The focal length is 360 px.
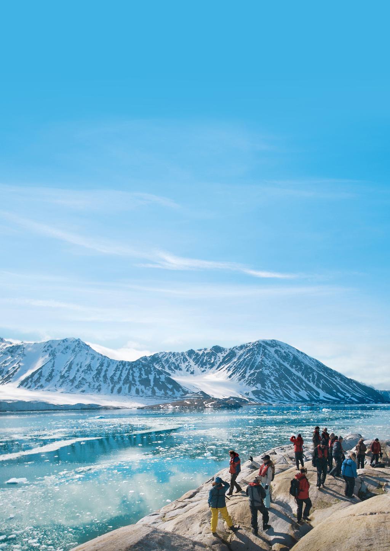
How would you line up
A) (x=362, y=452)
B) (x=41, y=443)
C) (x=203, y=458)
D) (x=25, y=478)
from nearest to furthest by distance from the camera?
(x=362, y=452) < (x=25, y=478) < (x=203, y=458) < (x=41, y=443)

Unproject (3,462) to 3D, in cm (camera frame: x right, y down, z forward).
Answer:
(-2474, 2407, 4644)

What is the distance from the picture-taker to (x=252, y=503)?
51.2 ft

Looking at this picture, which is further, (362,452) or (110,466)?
(110,466)

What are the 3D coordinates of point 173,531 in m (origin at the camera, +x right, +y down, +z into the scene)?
(-1.02, 12.15, 17.09)

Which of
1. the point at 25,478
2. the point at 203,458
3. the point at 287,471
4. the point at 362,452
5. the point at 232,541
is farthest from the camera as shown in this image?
the point at 203,458

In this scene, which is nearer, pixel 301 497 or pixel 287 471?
pixel 301 497

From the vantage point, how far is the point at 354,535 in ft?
36.4

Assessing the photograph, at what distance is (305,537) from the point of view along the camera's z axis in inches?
500

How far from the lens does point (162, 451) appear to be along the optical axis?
51906mm

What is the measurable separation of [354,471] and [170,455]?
35.0m

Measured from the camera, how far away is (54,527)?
74.4 ft

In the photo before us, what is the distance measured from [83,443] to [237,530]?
177 feet

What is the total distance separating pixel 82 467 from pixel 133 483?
11790 millimetres

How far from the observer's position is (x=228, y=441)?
194ft

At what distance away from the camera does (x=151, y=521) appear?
20250 millimetres

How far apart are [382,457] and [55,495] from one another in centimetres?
2811

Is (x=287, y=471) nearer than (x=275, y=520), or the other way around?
(x=275, y=520)

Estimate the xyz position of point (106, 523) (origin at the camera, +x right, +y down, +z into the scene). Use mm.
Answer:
(-5676, 15870, 23078)

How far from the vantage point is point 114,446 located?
5825cm

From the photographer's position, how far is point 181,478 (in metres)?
34.4

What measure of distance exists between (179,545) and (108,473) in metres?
29.0

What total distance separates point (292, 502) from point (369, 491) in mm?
4481
